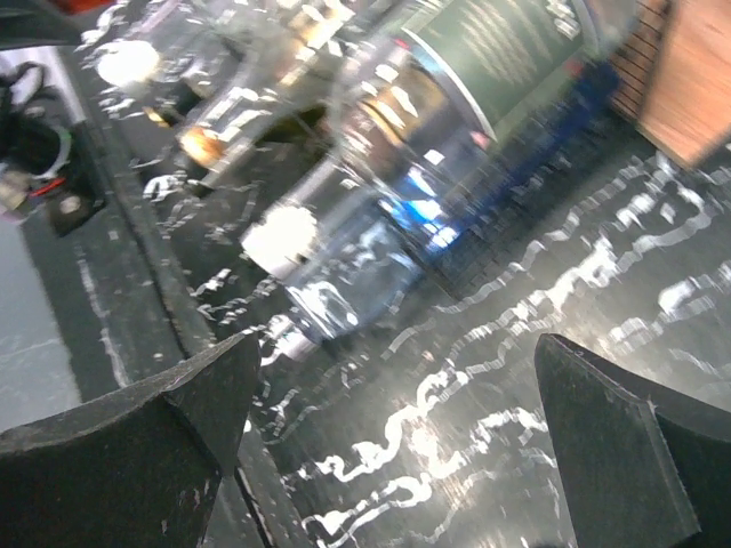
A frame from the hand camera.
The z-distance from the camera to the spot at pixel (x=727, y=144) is 0.35 m.
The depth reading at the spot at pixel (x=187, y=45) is 0.36 m.
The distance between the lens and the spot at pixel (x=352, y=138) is 0.26 m.
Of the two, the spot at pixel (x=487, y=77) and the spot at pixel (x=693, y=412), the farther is the spot at pixel (x=487, y=77).
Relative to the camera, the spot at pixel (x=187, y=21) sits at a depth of 0.36 m.
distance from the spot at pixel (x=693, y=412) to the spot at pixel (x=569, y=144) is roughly 0.36 m
